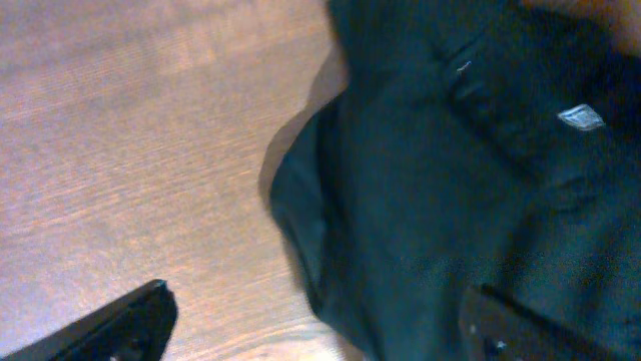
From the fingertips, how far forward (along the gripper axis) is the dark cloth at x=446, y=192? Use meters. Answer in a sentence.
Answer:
The gripper's remaining advance to be level with the dark cloth at x=446, y=192 is 0.152 m.
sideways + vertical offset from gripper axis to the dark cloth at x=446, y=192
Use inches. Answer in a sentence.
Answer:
The in-plane displacement from the gripper axis to the dark cloth at x=446, y=192 amounts to 3.9 in right and 1.6 in down.
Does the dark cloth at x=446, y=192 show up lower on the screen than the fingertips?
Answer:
No.
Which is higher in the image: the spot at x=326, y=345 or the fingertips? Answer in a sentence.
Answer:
The fingertips are higher in the image.
